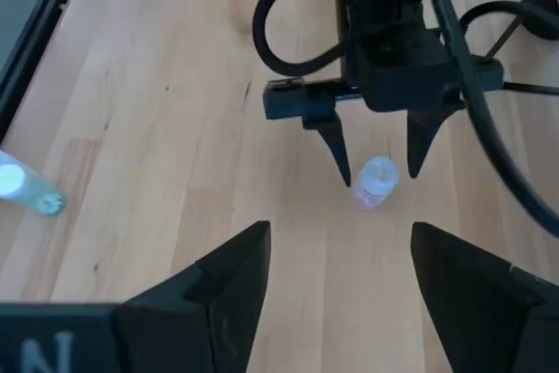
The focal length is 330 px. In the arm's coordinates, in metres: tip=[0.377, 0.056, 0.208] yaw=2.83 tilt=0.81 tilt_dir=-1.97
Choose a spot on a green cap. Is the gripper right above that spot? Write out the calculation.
Green cap: pixel (17, 187)
Going straight down, the gripper lands at: (302, 304)
Offset right in the picture: about -0.228 m
Offset up in the picture: about 0.077 m
Picture right, in the arm's axes = (cos(yaw), sin(yaw)) = (cos(2.83), sin(2.83)) = (-0.952, 0.307)
Picture up, in the arm's axes = (-sin(yaw), cos(yaw)) = (-0.307, -0.952)
Move = offset right * picture right + offset up * picture up = -0.228 * (-0.952, 0.307) + 0.077 * (-0.307, -0.952) = (0.193, -0.143) m
Goal = tip + move = (0.377, 0.056) + (0.193, -0.143) = (0.570, -0.087) m
Length of the move = sqrt(0.193^2 + (-0.143)^2) = 0.240 m
Lined up (within 0.02 m)? 0.240 >= 0.02, so no
